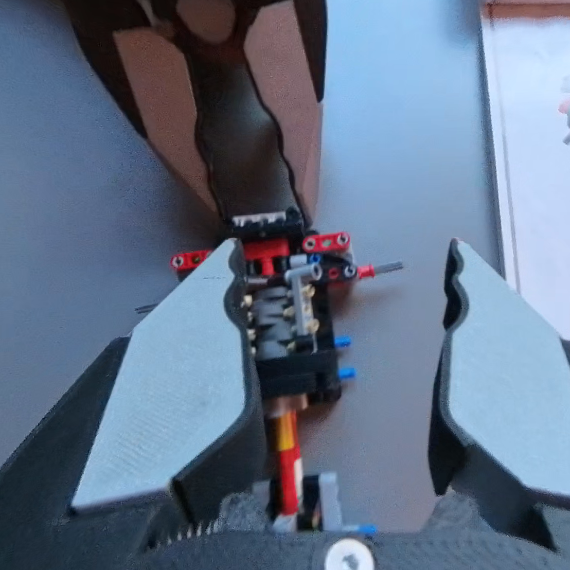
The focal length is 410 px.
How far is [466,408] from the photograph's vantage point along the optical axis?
0.231 ft

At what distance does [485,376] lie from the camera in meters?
0.076

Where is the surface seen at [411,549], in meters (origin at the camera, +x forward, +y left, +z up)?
(0.050, -0.016, -0.033)

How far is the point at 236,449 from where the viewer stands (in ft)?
0.235

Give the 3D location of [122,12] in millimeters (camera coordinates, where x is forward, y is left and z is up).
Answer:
(170, 60, 105)

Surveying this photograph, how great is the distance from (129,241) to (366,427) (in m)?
0.162

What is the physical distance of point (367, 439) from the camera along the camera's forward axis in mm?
206

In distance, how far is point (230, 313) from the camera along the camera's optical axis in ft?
0.334

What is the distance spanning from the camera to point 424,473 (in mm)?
198

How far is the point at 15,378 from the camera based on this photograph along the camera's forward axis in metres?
0.239

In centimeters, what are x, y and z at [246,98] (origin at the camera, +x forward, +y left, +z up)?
(25.1, 2.0, 11.1)

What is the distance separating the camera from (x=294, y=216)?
0.205m

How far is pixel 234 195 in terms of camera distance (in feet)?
0.790
